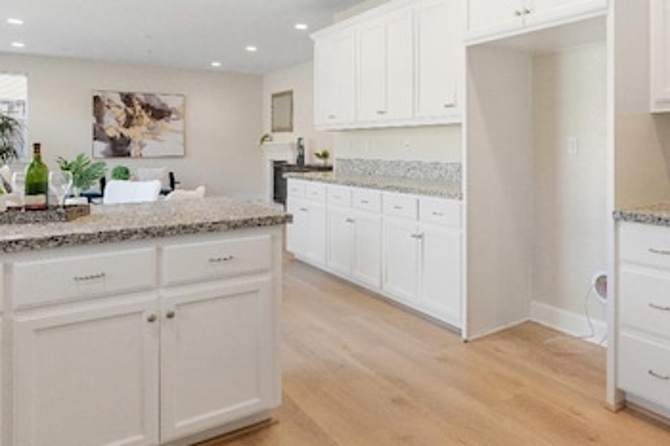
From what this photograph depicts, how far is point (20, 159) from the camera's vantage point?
9577 millimetres

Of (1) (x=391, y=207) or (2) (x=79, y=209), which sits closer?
(2) (x=79, y=209)

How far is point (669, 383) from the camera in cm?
215

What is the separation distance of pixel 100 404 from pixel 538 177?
2.72 meters

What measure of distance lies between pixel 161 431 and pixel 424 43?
3.06 m

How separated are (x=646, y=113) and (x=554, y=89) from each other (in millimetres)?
1051

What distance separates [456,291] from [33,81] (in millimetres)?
8340

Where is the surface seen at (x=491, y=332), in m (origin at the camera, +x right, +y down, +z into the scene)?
(1.00, 0.70, 3.52)

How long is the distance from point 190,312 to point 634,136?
6.62 feet

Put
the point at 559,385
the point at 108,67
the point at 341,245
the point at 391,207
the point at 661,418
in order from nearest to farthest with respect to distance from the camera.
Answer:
the point at 661,418, the point at 559,385, the point at 391,207, the point at 341,245, the point at 108,67

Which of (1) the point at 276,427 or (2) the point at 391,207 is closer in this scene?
(1) the point at 276,427

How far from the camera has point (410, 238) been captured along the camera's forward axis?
3.99 m

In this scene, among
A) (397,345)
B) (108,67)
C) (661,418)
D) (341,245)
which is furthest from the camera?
(108,67)

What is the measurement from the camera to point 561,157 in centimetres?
340

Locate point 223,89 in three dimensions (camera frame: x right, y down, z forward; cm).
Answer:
(-188, -239, 1066)

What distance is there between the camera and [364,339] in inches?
141

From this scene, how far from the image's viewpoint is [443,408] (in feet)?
8.47

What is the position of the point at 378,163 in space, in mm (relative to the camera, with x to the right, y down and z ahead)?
(434, -556, 5342)

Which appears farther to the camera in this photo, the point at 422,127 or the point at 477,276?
the point at 422,127

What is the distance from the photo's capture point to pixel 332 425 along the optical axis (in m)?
2.51

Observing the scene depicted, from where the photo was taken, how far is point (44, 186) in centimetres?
240

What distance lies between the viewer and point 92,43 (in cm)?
826

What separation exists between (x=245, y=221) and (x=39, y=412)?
2.92 feet
